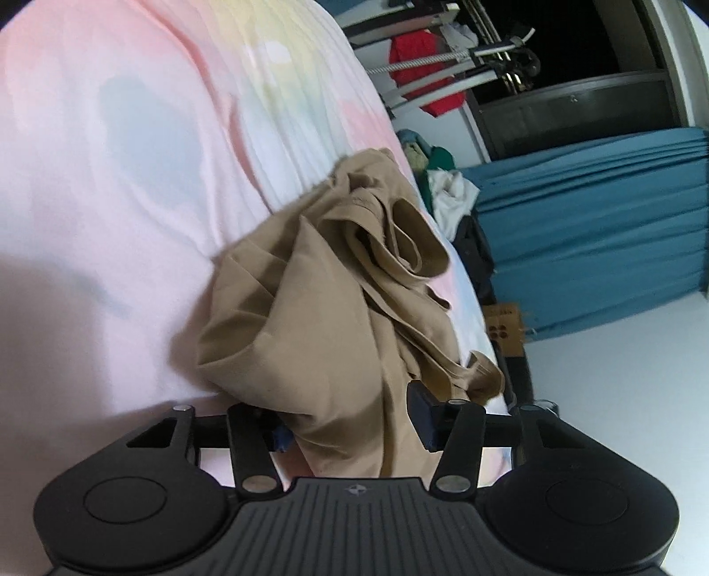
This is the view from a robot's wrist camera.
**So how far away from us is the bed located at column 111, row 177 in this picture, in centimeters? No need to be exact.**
11cm

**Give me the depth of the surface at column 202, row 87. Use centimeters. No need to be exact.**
16cm

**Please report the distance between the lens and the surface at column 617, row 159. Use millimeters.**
1239mm

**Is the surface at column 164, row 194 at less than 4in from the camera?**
No

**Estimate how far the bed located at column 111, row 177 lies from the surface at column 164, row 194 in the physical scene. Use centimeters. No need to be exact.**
3cm

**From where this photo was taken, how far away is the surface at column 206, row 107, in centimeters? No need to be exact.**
16cm

